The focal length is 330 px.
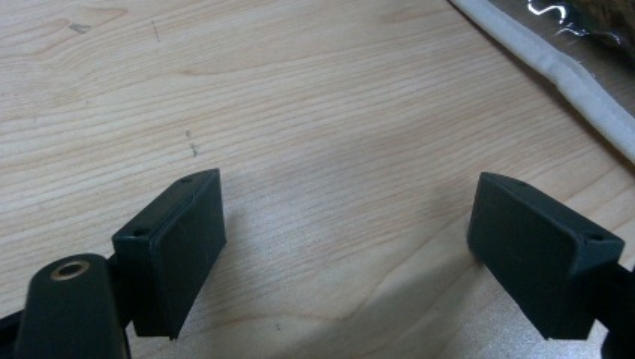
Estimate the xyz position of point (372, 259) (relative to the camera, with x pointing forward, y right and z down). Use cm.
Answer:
(10.0, 1.7, 2.5)

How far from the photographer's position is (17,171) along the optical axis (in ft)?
0.37

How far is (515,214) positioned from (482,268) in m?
0.03

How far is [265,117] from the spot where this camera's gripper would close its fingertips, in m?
0.04

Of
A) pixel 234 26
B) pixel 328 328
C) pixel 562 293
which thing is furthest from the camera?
pixel 234 26

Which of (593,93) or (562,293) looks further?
(593,93)

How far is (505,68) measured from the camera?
0.447ft

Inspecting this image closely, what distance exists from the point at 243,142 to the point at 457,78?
0.297ft

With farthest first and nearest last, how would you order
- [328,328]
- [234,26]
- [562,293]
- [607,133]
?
1. [234,26]
2. [607,133]
3. [328,328]
4. [562,293]

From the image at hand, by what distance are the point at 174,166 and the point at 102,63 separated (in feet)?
0.21

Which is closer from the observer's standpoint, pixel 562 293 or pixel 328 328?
pixel 562 293

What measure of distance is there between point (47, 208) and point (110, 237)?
0.083ft

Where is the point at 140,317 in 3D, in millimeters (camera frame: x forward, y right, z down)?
(65, -36, 28)

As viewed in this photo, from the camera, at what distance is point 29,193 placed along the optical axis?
108 millimetres

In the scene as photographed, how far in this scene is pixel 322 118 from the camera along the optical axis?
124 millimetres

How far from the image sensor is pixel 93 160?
114 mm

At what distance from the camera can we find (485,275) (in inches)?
3.85

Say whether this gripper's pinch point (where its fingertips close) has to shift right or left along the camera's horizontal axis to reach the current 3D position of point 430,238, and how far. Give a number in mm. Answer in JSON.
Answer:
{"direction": "right", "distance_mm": 26}

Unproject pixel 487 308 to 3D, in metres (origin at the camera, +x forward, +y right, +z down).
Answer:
(0.094, 0.049, 0.038)

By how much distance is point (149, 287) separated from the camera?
0.06m

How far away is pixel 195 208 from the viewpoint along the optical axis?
76 mm

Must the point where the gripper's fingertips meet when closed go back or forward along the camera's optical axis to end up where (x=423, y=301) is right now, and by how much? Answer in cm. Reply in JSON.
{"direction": "back", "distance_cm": 1.9}

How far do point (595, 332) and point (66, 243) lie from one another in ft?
0.49

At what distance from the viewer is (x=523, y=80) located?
13.4cm

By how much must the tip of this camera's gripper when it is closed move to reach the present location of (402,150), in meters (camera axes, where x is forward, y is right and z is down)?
(0.004, 0.021, -0.018)

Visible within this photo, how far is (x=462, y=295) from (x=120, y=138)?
12.7cm

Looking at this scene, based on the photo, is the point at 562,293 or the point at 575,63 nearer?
the point at 562,293
